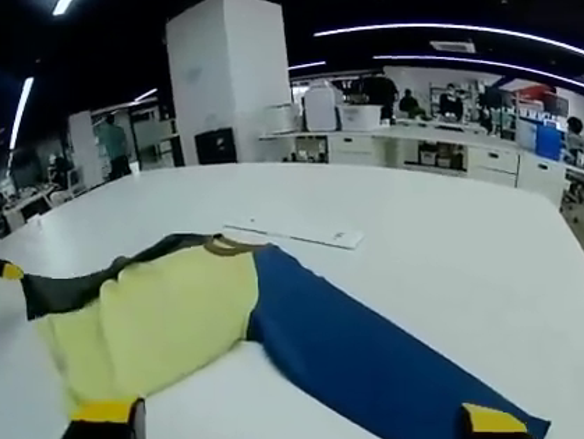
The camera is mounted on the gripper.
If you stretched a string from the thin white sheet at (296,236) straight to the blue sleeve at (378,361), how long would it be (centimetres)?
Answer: 31 cm.
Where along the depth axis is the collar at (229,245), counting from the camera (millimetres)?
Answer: 505 mm.
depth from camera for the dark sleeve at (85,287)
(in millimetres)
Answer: 404 mm.
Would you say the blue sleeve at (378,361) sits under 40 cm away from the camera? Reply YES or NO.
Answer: YES.
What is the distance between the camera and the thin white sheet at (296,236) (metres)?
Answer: 0.53 m.
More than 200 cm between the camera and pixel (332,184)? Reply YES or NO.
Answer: NO.
